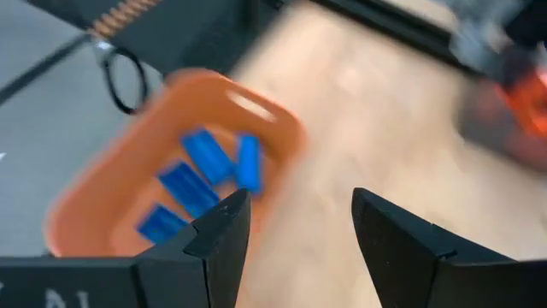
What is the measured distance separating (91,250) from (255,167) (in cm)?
15.6

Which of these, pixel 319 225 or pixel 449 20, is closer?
pixel 319 225

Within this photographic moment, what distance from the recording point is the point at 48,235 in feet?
0.62

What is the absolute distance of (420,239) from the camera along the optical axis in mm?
65

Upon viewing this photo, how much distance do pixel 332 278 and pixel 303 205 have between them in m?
0.08

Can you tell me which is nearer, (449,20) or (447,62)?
(447,62)

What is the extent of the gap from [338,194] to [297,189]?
49 millimetres

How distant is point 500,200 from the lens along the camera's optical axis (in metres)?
0.35

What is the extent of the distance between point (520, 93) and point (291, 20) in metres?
0.37

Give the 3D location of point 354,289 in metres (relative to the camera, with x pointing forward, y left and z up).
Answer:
(0.278, -0.079, -0.134)

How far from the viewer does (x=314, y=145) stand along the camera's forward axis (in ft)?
1.14

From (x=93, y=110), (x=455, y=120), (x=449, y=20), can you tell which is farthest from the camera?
(x=93, y=110)

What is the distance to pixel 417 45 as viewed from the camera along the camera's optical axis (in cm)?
46.4

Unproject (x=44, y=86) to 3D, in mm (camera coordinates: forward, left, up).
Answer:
(1183, 999, 303)

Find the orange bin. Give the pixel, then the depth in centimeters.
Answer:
(102, 188), 23.1 centimeters

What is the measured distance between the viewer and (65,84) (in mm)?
1199

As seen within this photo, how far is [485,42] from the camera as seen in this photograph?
1.474 ft

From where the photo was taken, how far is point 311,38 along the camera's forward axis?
436 millimetres
